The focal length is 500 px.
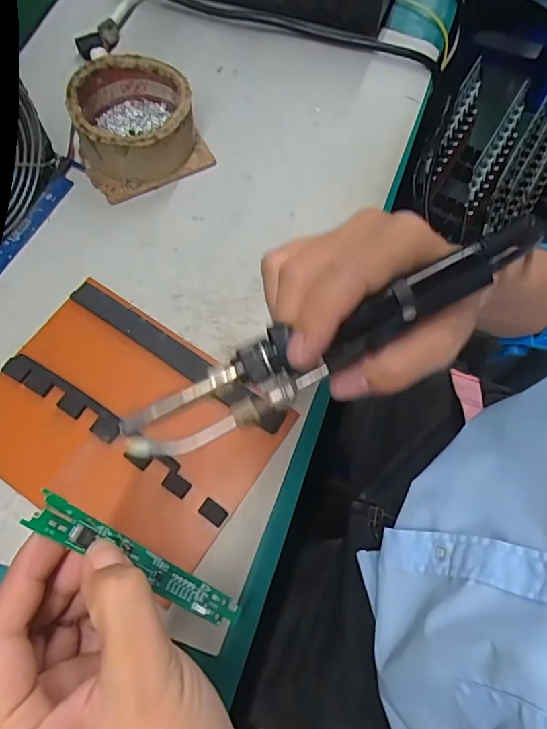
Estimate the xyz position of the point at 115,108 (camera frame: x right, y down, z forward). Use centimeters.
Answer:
(-12.2, -19.8, 38.8)

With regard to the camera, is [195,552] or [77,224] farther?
[77,224]

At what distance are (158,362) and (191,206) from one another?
124mm

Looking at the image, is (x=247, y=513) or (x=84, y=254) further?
(x=84, y=254)

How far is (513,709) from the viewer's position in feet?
0.865

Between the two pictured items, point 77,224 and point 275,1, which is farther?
point 275,1

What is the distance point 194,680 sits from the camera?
0.609 feet

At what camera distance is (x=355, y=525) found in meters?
0.492

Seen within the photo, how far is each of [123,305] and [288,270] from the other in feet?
0.469

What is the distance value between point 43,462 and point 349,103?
0.352 metres

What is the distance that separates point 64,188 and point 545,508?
1.293ft

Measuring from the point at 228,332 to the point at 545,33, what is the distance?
1015 mm

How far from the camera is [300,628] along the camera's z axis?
0.475 meters

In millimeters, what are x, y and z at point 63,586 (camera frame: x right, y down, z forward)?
(-86, 91, 206)

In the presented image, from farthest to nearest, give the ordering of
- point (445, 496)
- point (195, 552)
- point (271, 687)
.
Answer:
point (271, 687)
point (445, 496)
point (195, 552)

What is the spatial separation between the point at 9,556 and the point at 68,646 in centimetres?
9.2

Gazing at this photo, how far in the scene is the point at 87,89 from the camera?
1.194 ft

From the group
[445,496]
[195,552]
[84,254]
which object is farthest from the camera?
[445,496]

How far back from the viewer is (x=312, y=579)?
1.718 feet

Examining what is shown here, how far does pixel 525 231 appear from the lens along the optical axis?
9.25 inches

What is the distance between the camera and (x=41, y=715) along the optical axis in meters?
0.172

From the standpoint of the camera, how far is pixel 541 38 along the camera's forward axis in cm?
96.4

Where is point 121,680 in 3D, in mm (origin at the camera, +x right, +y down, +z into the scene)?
(-52, 108, 172)
